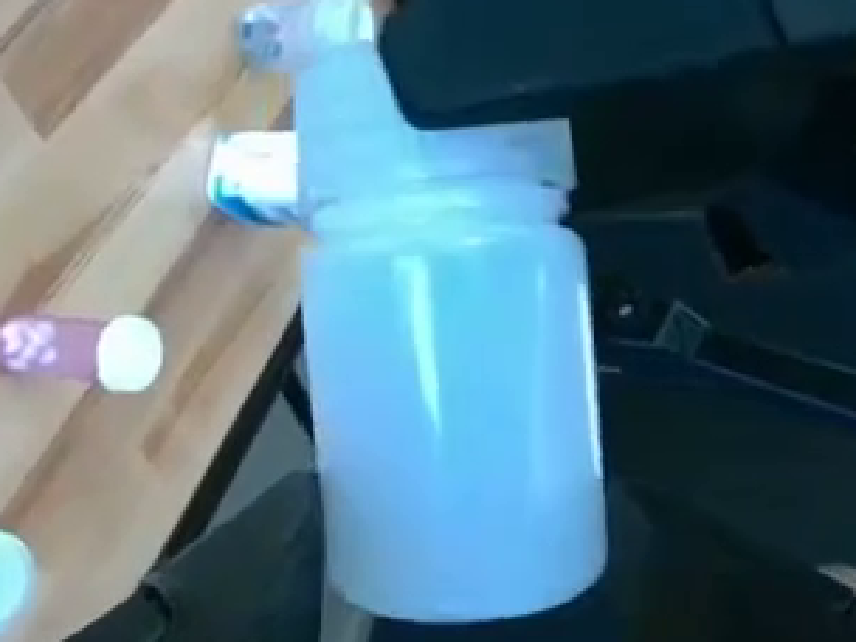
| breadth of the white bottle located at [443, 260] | 0.030 metres |
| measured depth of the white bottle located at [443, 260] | 0.095 metres |
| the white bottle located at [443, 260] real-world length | 0.051 metres |
